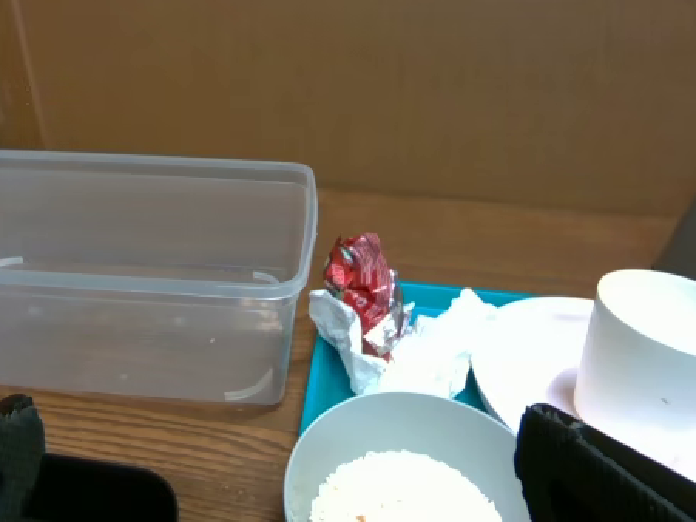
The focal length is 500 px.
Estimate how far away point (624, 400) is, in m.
0.264
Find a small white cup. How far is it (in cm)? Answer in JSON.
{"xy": [661, 354], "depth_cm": 23.6}
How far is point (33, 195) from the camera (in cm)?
43.5
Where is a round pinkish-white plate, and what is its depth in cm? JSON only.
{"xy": [528, 354], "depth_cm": 34.7}
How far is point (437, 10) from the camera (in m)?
0.511
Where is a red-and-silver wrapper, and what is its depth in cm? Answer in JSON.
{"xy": [360, 277], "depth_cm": 35.8}
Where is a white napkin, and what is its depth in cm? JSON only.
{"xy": [428, 366], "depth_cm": 31.0}
